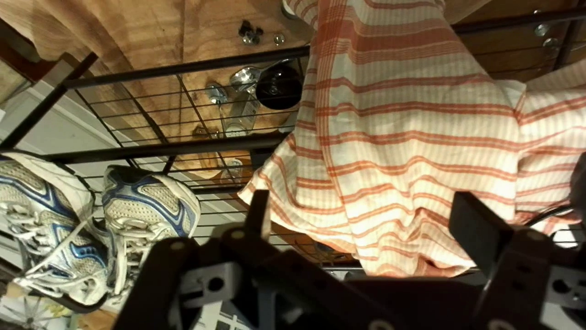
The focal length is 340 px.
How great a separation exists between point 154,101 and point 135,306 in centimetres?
69.5

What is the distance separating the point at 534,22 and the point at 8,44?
4.935 ft

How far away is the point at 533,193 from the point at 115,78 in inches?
22.51

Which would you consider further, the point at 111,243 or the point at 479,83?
the point at 111,243

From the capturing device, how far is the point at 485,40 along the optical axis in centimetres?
52.3

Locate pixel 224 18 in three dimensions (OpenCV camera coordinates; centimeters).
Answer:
(-12.2, -25.2, 57.2)

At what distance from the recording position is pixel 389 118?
0.297m

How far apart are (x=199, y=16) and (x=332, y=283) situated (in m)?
0.583

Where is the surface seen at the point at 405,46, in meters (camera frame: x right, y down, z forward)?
(0.105, -0.115, 0.320)

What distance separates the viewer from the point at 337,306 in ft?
0.245

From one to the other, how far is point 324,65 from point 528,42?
403 mm

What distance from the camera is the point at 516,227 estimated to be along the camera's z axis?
0.399 feet

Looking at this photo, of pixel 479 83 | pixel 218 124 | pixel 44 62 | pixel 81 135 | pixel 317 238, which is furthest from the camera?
pixel 81 135

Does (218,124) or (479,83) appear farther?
(218,124)

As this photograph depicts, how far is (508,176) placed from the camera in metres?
0.304

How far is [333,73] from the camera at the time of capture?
0.319 metres

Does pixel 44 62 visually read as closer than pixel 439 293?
No

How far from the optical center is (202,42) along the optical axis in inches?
23.74

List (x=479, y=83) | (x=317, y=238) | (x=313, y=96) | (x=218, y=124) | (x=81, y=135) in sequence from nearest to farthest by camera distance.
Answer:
(x=479, y=83), (x=313, y=96), (x=317, y=238), (x=218, y=124), (x=81, y=135)

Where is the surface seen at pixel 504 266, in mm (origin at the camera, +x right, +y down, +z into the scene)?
(57, 27, 92)

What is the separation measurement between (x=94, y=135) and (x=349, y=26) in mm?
1767

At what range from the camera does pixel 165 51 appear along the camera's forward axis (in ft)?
2.053

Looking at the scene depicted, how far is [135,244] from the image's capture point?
398mm
